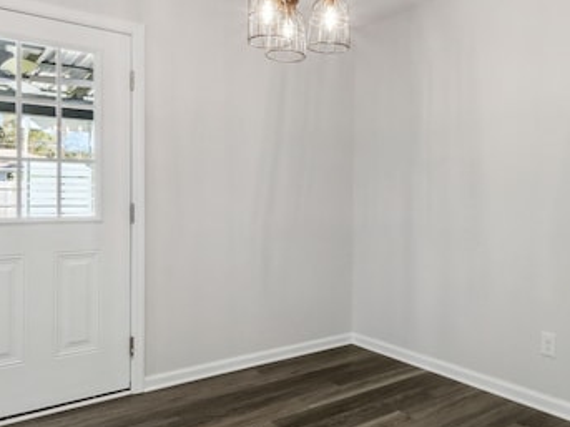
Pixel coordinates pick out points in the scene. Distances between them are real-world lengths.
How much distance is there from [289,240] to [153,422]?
145 cm

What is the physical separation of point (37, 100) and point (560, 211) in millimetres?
2741

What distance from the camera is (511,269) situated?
2.92 m

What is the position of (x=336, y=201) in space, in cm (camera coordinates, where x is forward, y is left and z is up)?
(391, -39, 9)

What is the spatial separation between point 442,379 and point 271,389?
3.47 ft

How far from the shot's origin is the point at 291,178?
3.66m

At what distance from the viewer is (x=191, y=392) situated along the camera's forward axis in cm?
311

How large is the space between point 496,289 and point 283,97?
6.06 ft

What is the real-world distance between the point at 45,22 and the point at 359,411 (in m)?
2.57

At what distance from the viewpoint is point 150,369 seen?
3163 mm

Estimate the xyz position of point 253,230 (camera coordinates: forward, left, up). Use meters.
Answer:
(3.52, 0.20, -0.11)

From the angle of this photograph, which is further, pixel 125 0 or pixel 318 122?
pixel 318 122

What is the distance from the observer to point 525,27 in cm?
280

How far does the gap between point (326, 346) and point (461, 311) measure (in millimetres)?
1101

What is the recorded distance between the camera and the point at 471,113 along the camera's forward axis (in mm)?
3118

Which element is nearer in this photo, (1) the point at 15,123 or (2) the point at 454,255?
(1) the point at 15,123

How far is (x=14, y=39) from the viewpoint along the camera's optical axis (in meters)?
2.68

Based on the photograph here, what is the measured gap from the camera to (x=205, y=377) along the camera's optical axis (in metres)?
3.33

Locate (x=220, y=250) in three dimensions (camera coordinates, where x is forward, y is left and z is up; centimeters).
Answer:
(340, 40, -23)

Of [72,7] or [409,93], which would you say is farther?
[409,93]

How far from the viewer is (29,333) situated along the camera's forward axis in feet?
9.20
